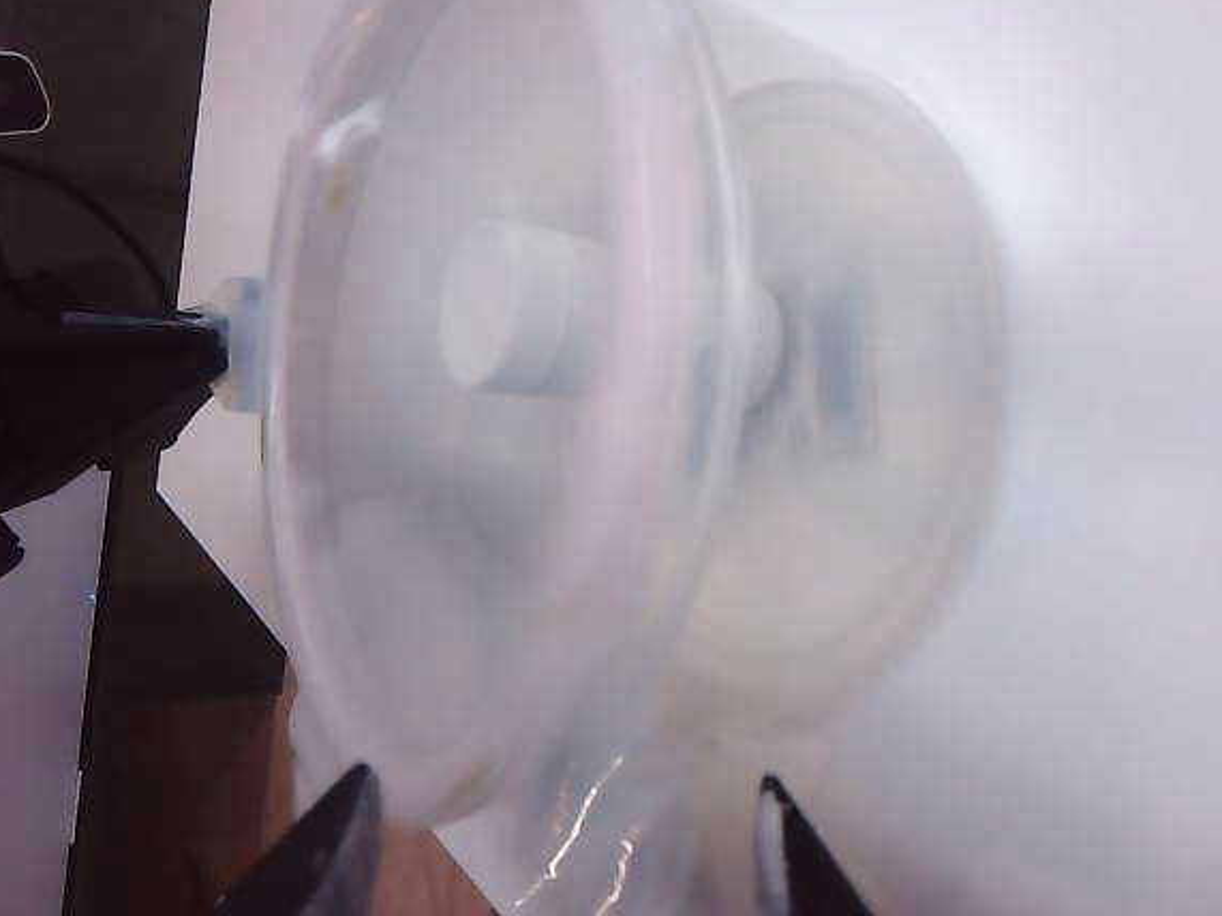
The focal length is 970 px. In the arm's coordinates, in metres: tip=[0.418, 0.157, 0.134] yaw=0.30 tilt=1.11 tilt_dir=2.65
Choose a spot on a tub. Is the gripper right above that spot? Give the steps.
Tub: pixel (857, 405)
Going straight down, the gripper lands at: (1127, 697)
Offset right in the image ≈ -0.054 m
Offset up in the image ≈ 0.051 m
Image right, in the arm's axes = (cos(yaw), sin(yaw)) = (cos(0.30), sin(0.30)) = (0.955, 0.296)
Image up, in the arm's axes = (-sin(yaw), cos(yaw)) = (-0.296, 0.955)
Move = offset right × image right + offset up × image up = -0.054 × (0.955, 0.296) + 0.051 × (-0.296, 0.955) = (-0.067, 0.033) m
Target = tip + move = (0.418, 0.157) + (-0.067, 0.033) = (0.351, 0.190) m
Distance to move = √((-0.067)² + 0.033²) = 0.075 m
Lined up (within 0.02 m)? 0.075 ≥ 0.02, so no
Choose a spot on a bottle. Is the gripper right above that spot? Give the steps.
Bottle: pixel (645, 326)
Going straight down, the gripper lands at: (1127, 697)
Offset right in the image ≈ -0.018 m
Offset up in the image ≈ 0.051 m
Image right, in the arm's axes = (cos(yaw), sin(yaw)) = (cos(0.30), sin(0.30)) = (0.955, 0.296)
Image up, in the arm's axes = (-sin(yaw), cos(yaw)) = (-0.296, 0.955)
Move = offset right × image right + offset up × image up = -0.018 × (0.955, 0.296) + 0.051 × (-0.296, 0.955) = (-0.032, 0.043) m
Target = tip + move = (0.418, 0.157) + (-0.032, 0.043) = (0.386, 0.200) m
Distance to move = √((-0.032)² + 0.043²) = 0.054 m
Lined up (within 0.02 m)? 0.054 ≥ 0.02, so no
